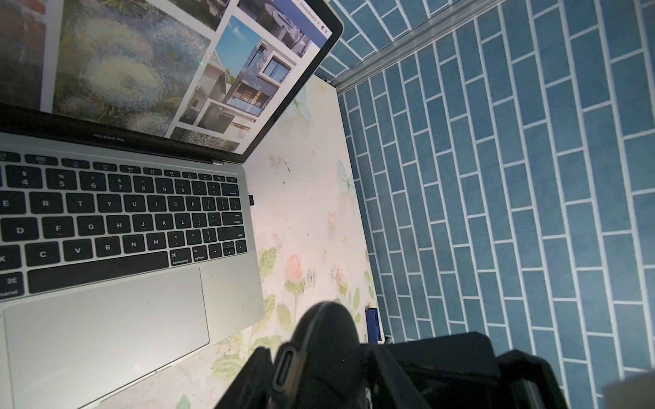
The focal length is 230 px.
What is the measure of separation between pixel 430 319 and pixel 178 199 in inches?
25.84

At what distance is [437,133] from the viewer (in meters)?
0.553

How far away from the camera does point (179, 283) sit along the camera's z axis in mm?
252

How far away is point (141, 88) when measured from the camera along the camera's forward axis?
0.631ft

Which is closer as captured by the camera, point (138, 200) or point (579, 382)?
point (138, 200)

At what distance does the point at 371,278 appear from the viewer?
2.170 feet

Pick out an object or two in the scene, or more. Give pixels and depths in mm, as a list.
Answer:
- laptop (230, 283): 299 mm
- wireless mouse receiver (251, 200): 348 mm

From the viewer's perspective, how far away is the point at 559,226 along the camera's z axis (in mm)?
466

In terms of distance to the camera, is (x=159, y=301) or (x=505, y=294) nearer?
(x=159, y=301)

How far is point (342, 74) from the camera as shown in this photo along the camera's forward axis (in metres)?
0.615

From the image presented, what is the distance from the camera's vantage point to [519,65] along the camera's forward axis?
1.514ft

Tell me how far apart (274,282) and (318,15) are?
0.321 meters

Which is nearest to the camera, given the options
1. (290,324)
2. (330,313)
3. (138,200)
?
(330,313)

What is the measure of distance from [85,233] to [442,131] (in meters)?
0.640

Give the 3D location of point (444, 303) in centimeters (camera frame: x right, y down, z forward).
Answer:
(32.8, 20.9, 60.6)

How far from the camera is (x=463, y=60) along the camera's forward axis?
505mm

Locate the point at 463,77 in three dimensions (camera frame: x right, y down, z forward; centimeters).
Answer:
(31.9, -29.5, 51.0)

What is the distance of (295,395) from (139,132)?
10.40 inches
